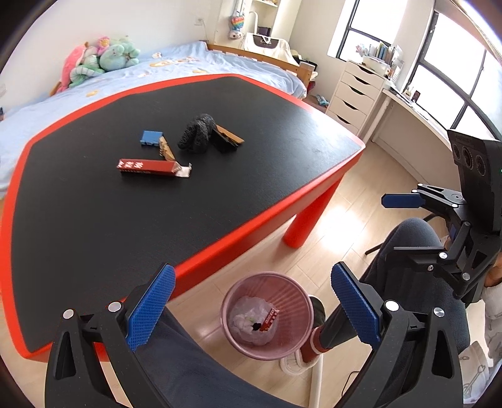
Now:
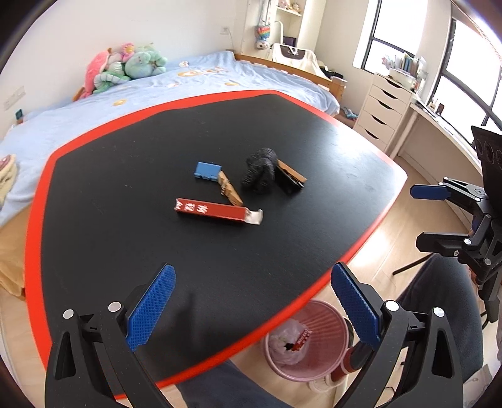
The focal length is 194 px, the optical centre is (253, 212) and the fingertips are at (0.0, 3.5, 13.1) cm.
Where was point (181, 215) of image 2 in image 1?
[123, 173]
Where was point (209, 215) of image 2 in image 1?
[144, 170]
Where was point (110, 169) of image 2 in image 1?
[74, 146]
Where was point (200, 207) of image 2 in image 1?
[137, 164]
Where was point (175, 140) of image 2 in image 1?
[131, 118]
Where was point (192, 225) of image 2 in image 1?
[130, 180]
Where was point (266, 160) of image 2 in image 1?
[199, 122]
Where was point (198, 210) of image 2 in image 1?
[135, 166]
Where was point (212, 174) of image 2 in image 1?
[154, 140]
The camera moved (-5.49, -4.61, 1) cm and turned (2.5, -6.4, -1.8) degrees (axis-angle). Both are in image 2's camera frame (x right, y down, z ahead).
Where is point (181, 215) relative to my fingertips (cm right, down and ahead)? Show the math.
In image 1: (123, 173)
Lens distortion: too large to triangulate
Depth by eye ≈ 20.4 cm
Right of the camera ≈ -7.9 cm
Down from the camera ≈ 0.3 cm
Offset = (right, down, depth) − fingertips = (-7.9, 0.3, 20.4) − (0.0, 3.5, 13.1) = (-7.9, -3.2, 7.3) cm
Between the fingers? no
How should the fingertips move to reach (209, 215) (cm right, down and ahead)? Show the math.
In image 1: (144, 170)
Lens distortion: too large to triangulate
Depth by eye ≈ 19.4 cm
Right of the camera = (x − centre x) × depth / focal length = (209 − 253) × 19.4 / 194 = -4.4 cm
Down from the camera = (y − centre y) × depth / focal length = (215 − 212) × 19.4 / 194 = 0.3 cm
Offset = (right, down, depth) − fingertips = (-4.4, 0.3, 19.4) − (0.0, 3.5, 13.1) = (-4.4, -3.2, 6.3) cm
Between the fingers? no
